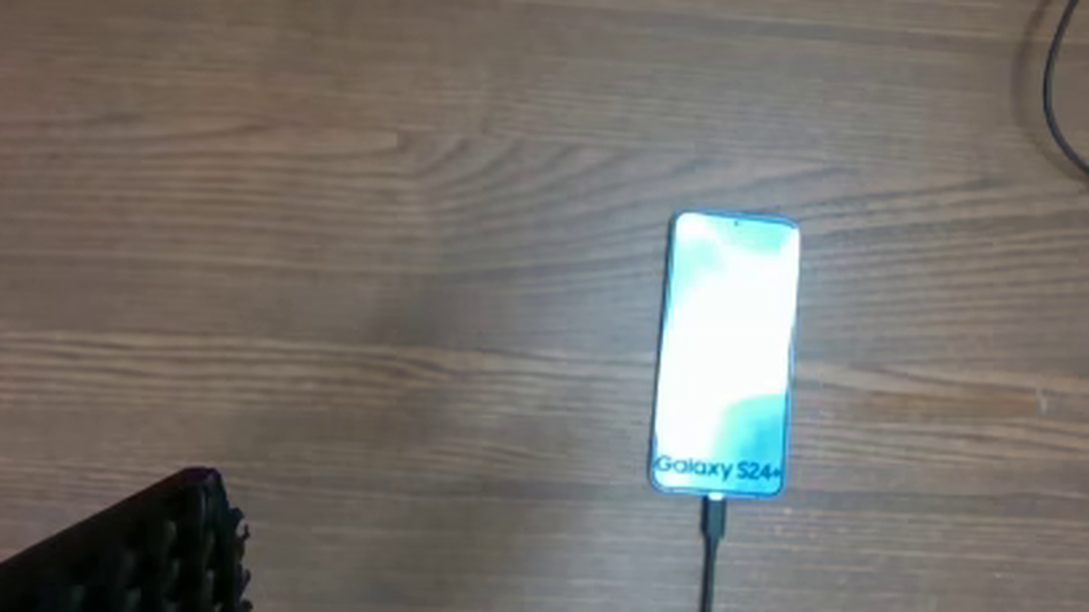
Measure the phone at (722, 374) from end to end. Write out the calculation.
Physical size ≈ 15.7 cm
Edges: (716, 492), (732, 213)
Apparent size = √((732 - 716)² + (492 - 213)²) = 279 px
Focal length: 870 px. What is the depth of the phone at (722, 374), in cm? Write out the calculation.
Distance from the camera = focal length · physical size / apparent size = 870 · 15.7 / 279 = 49.0 cm
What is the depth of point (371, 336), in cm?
47.8
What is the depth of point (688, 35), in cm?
53.7
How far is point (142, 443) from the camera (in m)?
0.45
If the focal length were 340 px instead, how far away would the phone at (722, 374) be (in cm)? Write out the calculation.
Distance from the camera = focal length · physical size / apparent size = 340 · 15.7 / 279 = 19.1 cm
